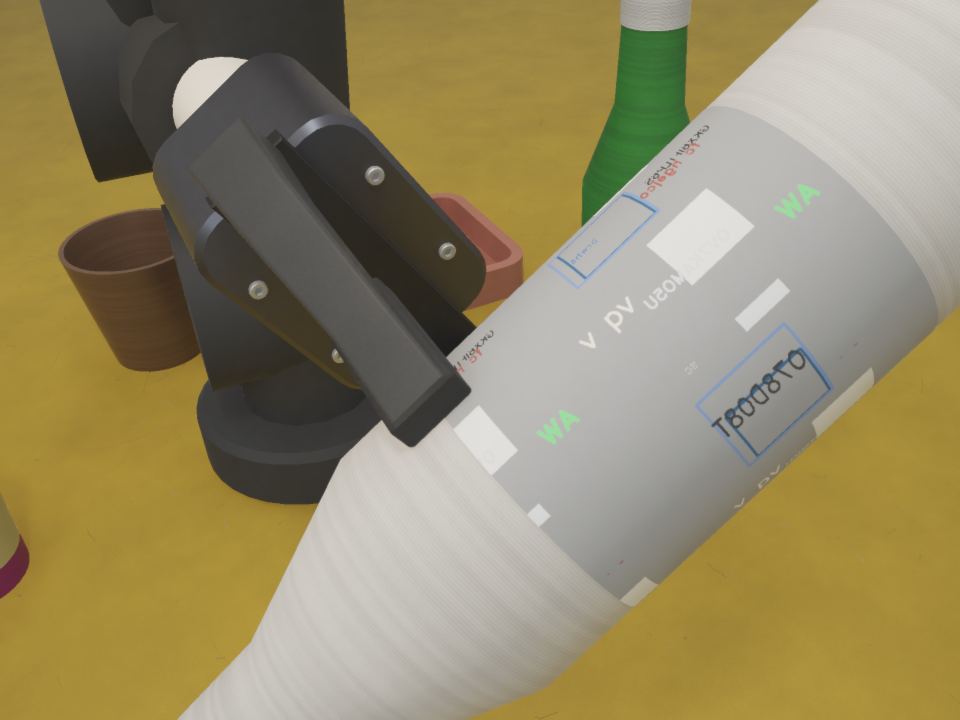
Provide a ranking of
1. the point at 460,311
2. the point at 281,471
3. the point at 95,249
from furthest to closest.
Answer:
1. the point at 95,249
2. the point at 281,471
3. the point at 460,311

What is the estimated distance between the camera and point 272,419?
1.546ft

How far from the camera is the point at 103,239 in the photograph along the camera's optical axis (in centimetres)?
58.1

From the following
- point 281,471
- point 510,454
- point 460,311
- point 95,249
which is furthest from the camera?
point 95,249

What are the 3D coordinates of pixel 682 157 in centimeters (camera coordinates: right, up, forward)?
(3.6, 3.6, 16.4)

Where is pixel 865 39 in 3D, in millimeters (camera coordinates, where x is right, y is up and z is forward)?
(65, 54, 154)

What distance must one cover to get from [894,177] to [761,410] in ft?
0.141

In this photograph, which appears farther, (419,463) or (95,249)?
(95,249)

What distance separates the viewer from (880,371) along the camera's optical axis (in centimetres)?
16.3

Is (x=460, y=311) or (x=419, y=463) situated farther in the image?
(x=460, y=311)

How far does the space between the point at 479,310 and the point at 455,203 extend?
121mm

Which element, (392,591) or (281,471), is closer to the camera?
(392,591)

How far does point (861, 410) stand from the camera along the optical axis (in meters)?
0.513

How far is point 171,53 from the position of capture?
32.7 cm

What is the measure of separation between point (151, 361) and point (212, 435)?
0.126m

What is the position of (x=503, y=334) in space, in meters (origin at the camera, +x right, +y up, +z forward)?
(0.004, 0.005, 0.166)

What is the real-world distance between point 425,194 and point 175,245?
0.642ft

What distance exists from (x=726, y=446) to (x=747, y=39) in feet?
3.357

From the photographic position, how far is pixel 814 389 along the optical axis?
0.510 feet

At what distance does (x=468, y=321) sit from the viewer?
0.892 ft

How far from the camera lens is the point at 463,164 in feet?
2.665

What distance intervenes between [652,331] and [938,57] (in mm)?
64

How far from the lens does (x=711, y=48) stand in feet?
3.422
